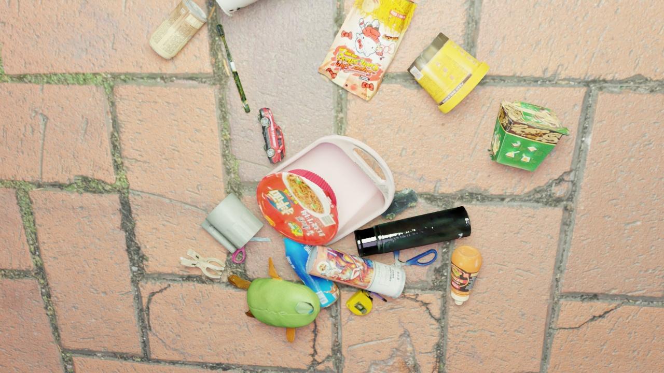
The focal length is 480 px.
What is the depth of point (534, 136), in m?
0.89
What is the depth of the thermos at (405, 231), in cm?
104.0
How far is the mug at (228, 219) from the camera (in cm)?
107.8
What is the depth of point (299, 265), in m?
1.07
